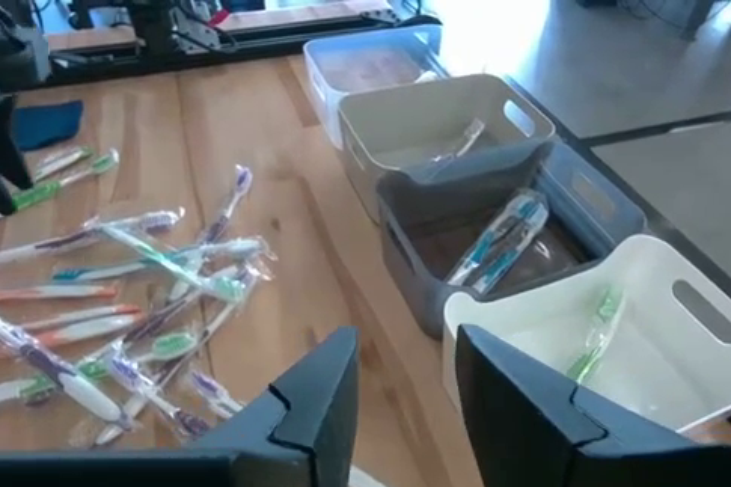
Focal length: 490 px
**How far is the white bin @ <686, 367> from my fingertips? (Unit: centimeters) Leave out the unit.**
36.4

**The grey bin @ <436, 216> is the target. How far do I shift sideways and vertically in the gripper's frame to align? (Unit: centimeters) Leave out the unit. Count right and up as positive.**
5.3, -6.9

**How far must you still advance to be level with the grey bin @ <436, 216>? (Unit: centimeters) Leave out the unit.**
37.8

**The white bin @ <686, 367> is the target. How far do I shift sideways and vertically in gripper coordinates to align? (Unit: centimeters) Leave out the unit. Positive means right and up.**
23.5, -15.1

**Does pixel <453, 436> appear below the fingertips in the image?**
yes

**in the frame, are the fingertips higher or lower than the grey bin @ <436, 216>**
lower

